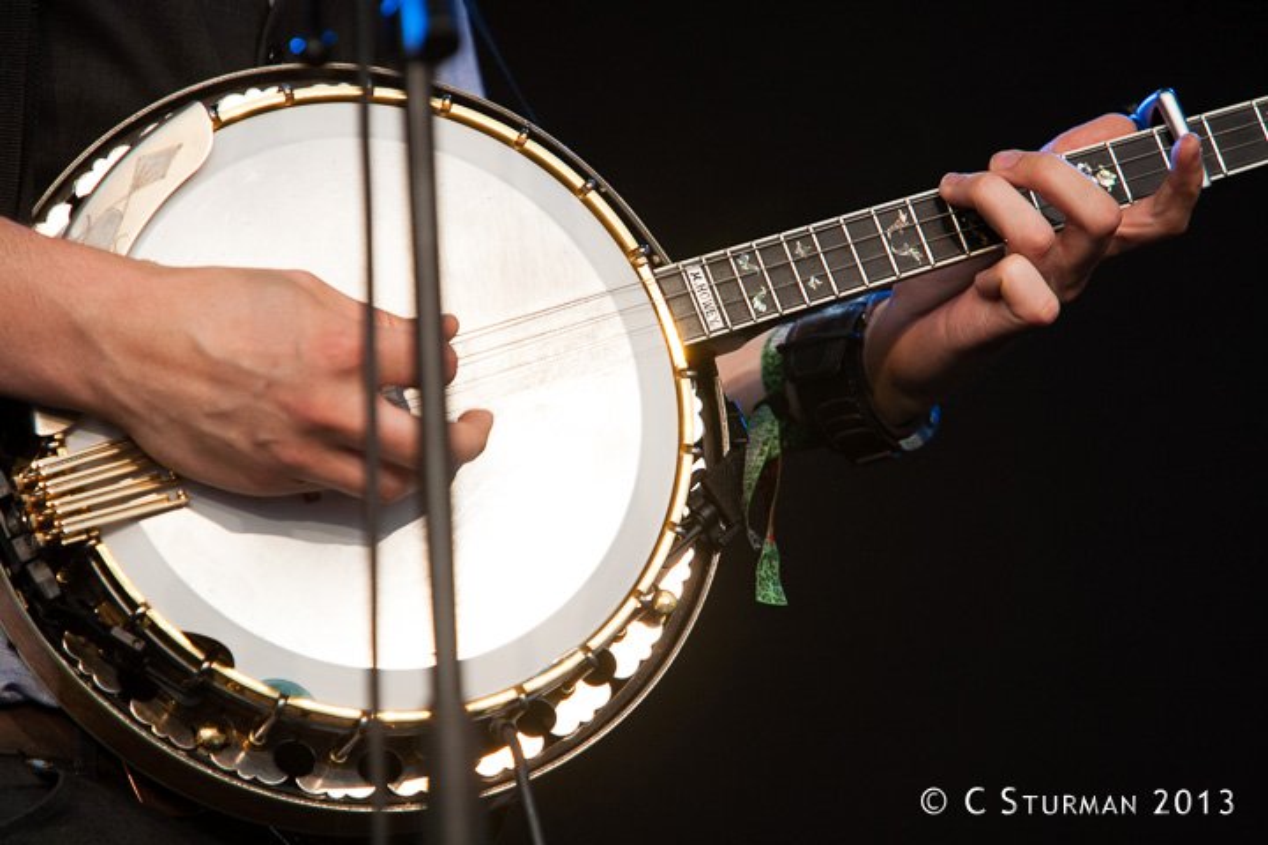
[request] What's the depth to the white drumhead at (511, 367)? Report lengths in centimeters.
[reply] Maybe 92.2 cm.
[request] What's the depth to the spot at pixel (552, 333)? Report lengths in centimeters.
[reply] Maybe 93.2 cm.
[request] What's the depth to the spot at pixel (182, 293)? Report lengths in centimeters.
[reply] Maybe 83.0 cm.
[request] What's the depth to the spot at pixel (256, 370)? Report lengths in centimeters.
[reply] Maybe 82.9 cm.
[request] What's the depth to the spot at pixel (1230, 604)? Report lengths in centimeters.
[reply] Maybe 134.3 cm.
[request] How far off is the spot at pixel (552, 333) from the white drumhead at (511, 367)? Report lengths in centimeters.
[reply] 2.7 cm or so.
